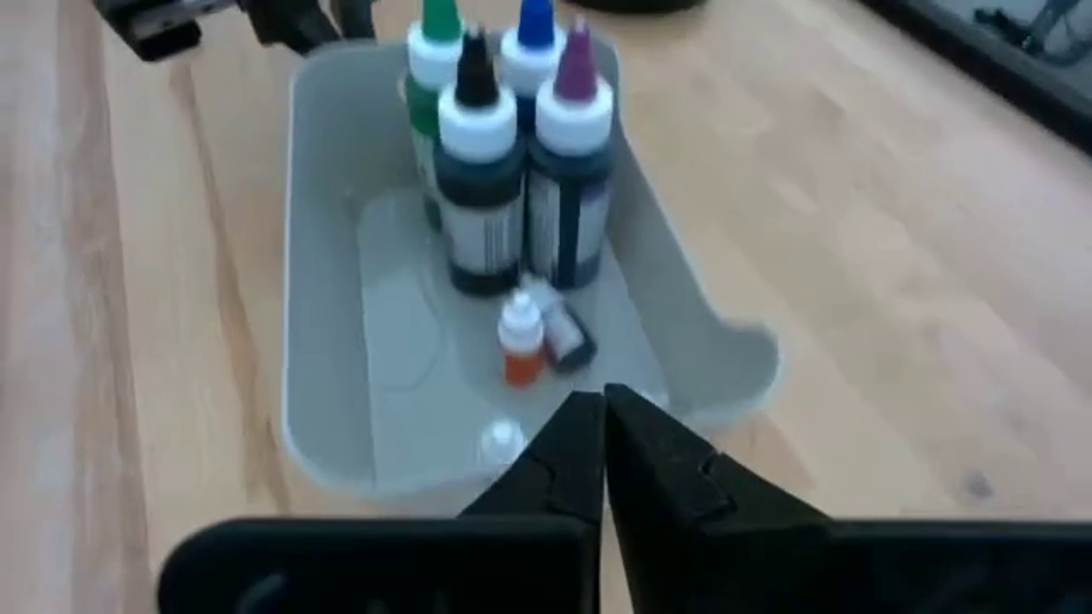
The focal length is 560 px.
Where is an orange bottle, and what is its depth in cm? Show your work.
Position in the image: (521, 331)
Endpoints: (500, 339), (543, 337)
Apparent span = sqrt((543 - 500)^2 + (339 - 337)^2) = 43 px
Physical span: about 1.6 cm
Depth = focal length * physical span / apparent span = 560 * 1.6 / 43 = 20.8 cm
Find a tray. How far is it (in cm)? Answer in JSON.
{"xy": [396, 394], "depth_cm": 23.2}
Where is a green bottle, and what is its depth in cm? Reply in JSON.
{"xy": [434, 36], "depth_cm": 20.0}
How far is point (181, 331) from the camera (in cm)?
24.6
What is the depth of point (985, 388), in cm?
25.0
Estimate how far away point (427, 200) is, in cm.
27.4
